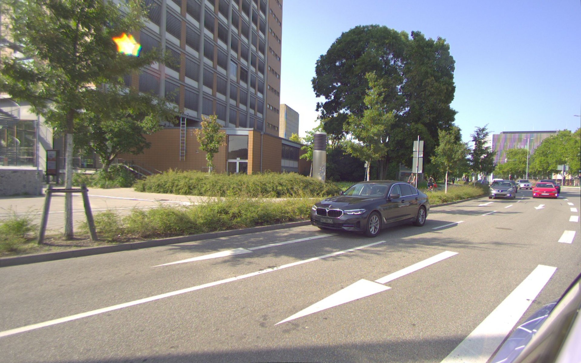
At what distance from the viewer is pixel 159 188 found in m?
19.0

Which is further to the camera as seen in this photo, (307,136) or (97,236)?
(307,136)

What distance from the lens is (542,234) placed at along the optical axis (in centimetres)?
834

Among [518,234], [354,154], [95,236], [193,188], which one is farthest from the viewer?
[193,188]

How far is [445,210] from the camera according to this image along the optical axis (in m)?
14.8

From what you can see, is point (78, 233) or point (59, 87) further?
point (78, 233)

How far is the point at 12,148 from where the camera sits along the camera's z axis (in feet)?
89.1

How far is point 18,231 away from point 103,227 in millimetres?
1598

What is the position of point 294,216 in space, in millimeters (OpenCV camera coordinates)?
(269, 1233, 9911)

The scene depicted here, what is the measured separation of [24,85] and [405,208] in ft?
31.4

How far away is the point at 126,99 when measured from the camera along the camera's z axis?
6.47m

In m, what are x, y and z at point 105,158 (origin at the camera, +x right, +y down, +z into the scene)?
(-14.62, -1.50, 24.29)

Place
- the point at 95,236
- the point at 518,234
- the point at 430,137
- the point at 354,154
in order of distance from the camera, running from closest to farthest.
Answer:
the point at 95,236, the point at 518,234, the point at 354,154, the point at 430,137

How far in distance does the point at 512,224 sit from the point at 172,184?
677 inches

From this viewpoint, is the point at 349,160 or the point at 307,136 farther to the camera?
the point at 349,160

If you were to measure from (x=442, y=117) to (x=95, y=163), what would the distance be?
36.3m

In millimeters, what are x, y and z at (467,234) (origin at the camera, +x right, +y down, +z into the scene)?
(4957, 1494, 8248)

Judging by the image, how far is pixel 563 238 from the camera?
7680 mm

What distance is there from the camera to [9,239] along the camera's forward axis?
17.7ft

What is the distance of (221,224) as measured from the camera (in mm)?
8433

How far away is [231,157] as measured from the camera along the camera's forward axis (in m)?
27.4

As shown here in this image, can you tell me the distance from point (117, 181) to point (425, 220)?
20.7 m

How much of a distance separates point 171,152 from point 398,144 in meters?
23.0
